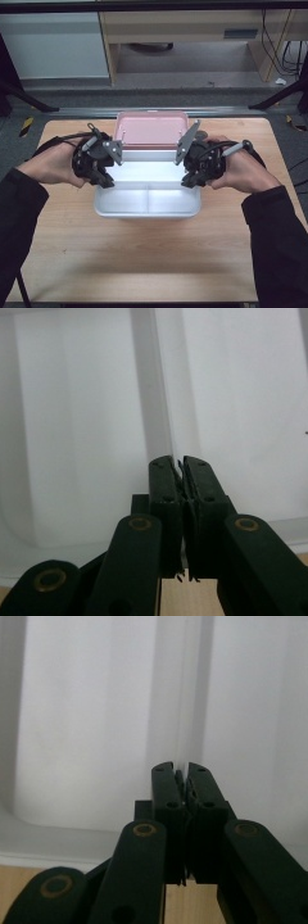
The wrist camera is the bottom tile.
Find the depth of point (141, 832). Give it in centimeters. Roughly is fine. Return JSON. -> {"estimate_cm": 8}
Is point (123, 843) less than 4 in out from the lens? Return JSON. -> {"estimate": true}
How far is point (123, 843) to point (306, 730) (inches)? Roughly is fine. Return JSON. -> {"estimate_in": 7}
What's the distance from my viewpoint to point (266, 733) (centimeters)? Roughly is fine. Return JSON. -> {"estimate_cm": 20}
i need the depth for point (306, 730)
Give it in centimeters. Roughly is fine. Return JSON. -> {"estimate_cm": 20}
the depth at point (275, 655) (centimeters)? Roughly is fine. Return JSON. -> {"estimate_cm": 20}
